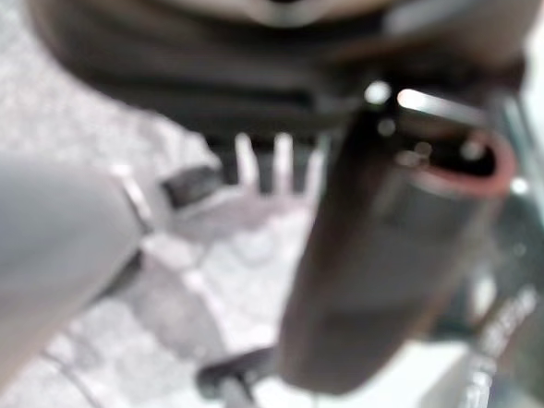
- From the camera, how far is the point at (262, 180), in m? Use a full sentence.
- The distance from the camera to the point at (262, 180) is 0.182 m.
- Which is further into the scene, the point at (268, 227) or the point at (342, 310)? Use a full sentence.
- From the camera's viewpoint, the farther of the point at (268, 227) and the point at (342, 310) is the point at (268, 227).
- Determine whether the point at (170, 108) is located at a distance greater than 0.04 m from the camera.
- Yes
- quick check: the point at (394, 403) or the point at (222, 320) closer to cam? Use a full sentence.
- The point at (394, 403) and the point at (222, 320) differ in depth, and the closer of them is the point at (394, 403).
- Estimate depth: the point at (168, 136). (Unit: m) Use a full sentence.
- The z-distance from the camera to the point at (168, 136) is 0.506 m.
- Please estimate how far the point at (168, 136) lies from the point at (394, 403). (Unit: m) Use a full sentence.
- The vector from the point at (168, 136) to the point at (394, 403) has a length of 0.493 m.
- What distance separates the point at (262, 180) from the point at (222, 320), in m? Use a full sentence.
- A straight line from the point at (262, 180) to the point at (222, 320) would be 0.410 m long.
